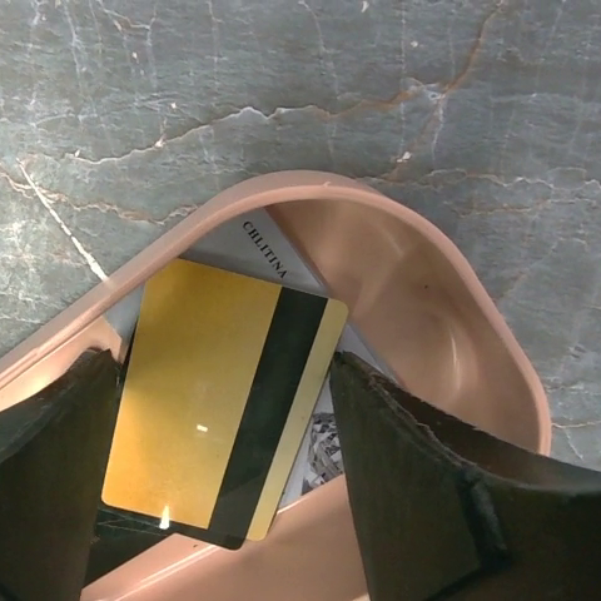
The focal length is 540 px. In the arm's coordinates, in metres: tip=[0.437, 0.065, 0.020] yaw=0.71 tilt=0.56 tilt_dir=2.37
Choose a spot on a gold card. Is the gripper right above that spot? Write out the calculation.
Gold card: at (236, 334)
Where the gripper would land: (223, 356)
Error right in the picture ≈ 0.003 m
Error up in the picture ≈ 0.007 m
Picture right, in the arm's axes = (cos(yaw), sin(yaw)) = (cos(0.71), sin(0.71)) = (0.758, 0.652)
Picture up, in the arm's axes = (-sin(yaw), cos(yaw)) = (-0.652, 0.758)
Move = error right · picture right + error up · picture up = 0.003 · (0.758, 0.652) + 0.007 · (-0.652, 0.758) = (-0.002, 0.007) m
Goal = tip + move = (0.437, 0.065) + (-0.002, 0.007) = (0.435, 0.072) m
Distance to move = √((-0.002)² + 0.007²) = 0.007 m
Lined up (within 0.02 m)? 0.007 < 0.02, so yes
